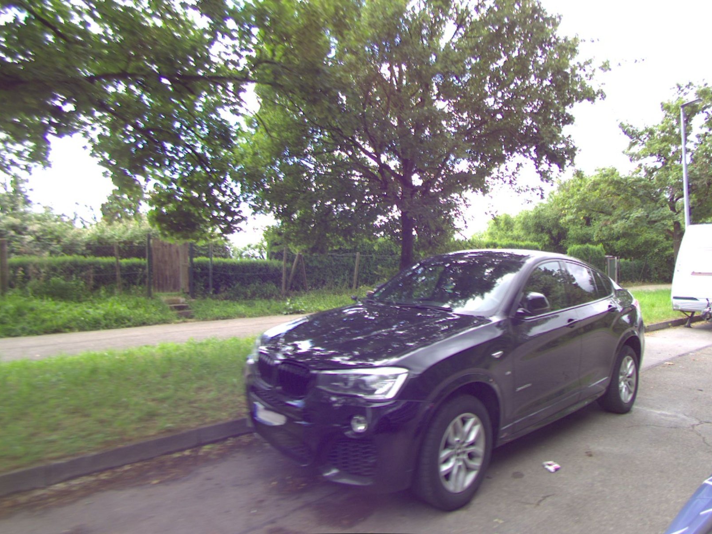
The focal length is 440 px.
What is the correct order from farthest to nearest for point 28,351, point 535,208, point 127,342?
point 535,208, point 127,342, point 28,351

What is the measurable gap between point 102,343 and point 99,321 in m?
2.59

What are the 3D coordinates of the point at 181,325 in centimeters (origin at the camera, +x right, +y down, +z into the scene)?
(-441, 141, 1130)

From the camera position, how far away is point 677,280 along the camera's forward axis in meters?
10.4

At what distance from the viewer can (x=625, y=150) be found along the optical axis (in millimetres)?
19036

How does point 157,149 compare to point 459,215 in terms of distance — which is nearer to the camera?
point 157,149

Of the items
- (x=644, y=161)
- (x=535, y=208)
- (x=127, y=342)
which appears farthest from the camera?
(x=535, y=208)

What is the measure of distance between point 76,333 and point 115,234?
4603 millimetres

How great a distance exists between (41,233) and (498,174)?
42.4 ft

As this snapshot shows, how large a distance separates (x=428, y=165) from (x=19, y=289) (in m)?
10.2

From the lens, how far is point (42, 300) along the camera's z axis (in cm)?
1079

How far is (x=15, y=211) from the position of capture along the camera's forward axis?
511 inches

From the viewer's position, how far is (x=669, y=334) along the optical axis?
355 inches

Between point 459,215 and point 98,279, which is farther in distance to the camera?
point 98,279

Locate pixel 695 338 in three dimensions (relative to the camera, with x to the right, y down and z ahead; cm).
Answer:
(661, 133, 850)

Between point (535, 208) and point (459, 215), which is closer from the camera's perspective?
point (459, 215)

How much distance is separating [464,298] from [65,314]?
9857 mm

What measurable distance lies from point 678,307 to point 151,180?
11.7 metres

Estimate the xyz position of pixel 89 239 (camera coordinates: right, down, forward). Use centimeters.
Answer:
(-808, -82, 1354)

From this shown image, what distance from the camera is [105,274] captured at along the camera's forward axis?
12.1 meters

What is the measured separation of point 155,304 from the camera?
1220 cm

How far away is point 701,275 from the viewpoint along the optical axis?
10019mm

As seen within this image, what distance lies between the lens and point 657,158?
57.1 ft
